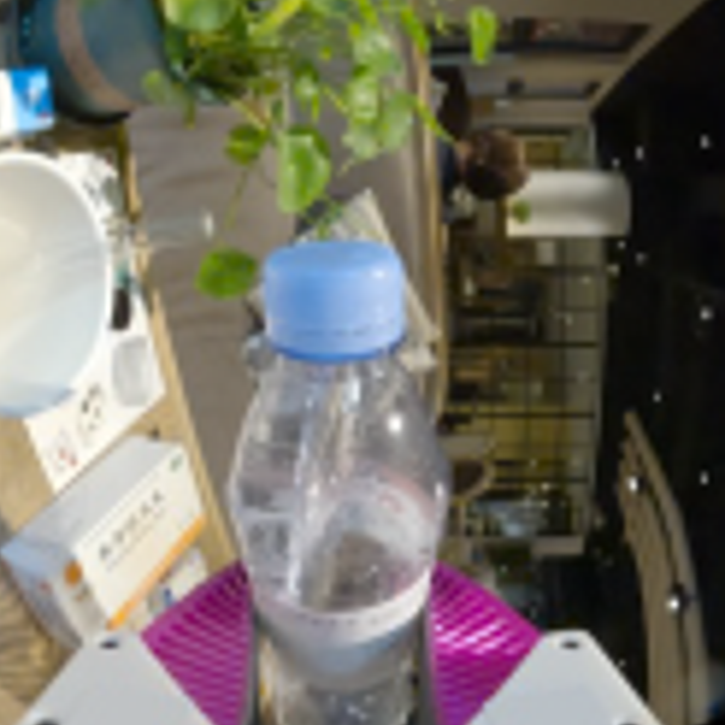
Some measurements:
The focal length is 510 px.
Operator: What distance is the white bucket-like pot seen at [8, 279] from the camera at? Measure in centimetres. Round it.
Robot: That's 16 centimetres.
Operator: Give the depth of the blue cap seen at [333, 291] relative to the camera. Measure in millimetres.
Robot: I'd estimate 83 millimetres.
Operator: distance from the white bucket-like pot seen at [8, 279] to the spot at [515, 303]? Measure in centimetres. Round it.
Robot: About 597 centimetres apart.
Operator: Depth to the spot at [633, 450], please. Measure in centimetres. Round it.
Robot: 530 centimetres from the camera.
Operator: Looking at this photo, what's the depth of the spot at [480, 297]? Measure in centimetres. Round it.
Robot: Somewhere near 577 centimetres.
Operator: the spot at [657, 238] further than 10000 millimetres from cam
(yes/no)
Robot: No
